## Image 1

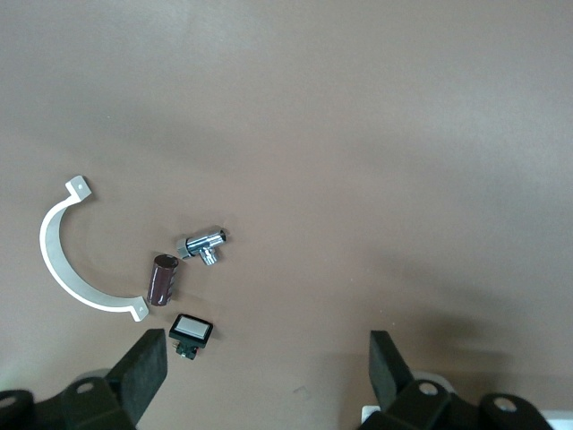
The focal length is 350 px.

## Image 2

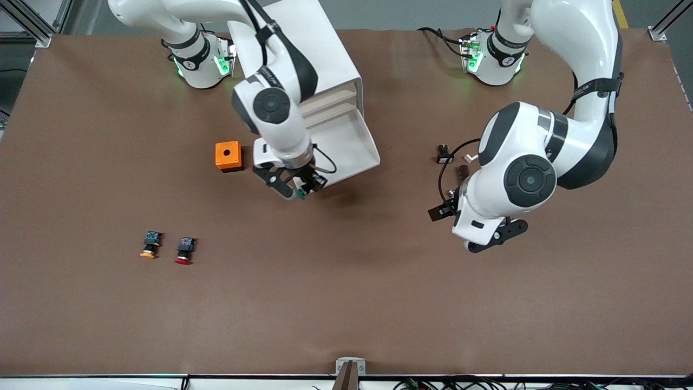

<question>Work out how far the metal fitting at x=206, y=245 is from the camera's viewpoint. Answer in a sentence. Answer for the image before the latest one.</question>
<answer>Looking through the camera, the metal fitting at x=206, y=245 is about 41.2 centimeters away.</answer>
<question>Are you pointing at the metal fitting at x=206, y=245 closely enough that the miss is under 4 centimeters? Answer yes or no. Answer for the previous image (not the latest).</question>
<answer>No.</answer>
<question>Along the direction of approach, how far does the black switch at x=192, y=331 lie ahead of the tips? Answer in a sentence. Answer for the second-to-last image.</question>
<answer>Depth-wise, along the approach, the black switch at x=192, y=331 lies in front of the fingers by 28.0 centimeters.</answer>
